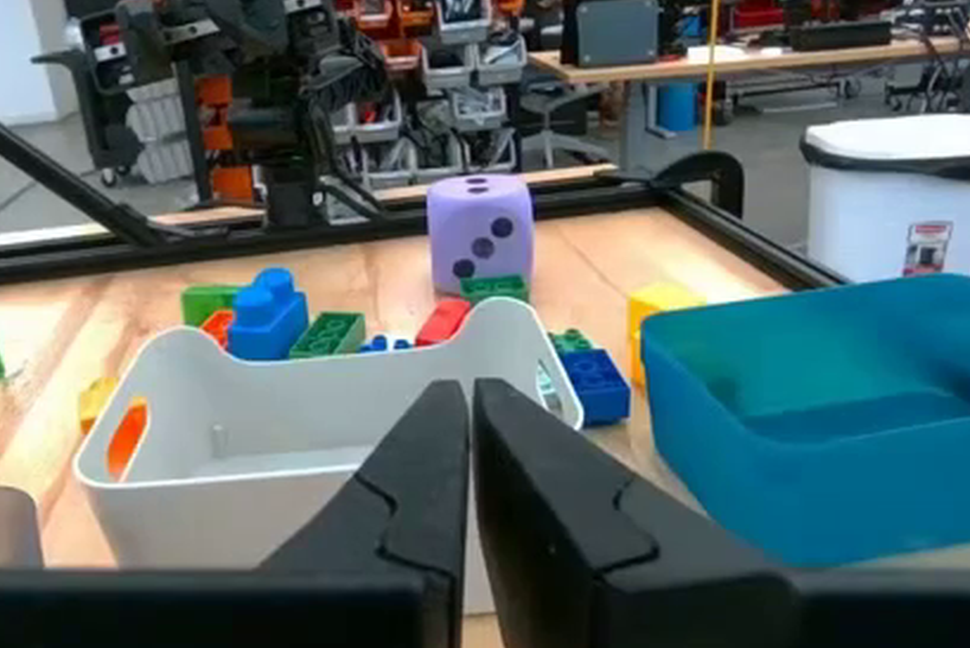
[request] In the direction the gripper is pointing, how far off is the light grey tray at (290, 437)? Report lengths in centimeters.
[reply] Projected onto the approach axis, the distance from the fingertips to the light grey tray at (290, 437) comes to 26.2 cm.
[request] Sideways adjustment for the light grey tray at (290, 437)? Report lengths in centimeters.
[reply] Lining my fingers up with the light grey tray at (290, 437) takes a sideways move of 6.4 cm to the left.
